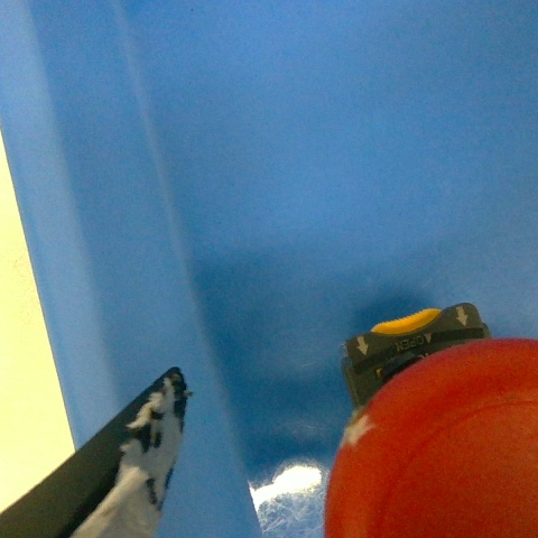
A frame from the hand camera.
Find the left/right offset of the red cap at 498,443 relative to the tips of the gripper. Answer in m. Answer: right by 0.014 metres
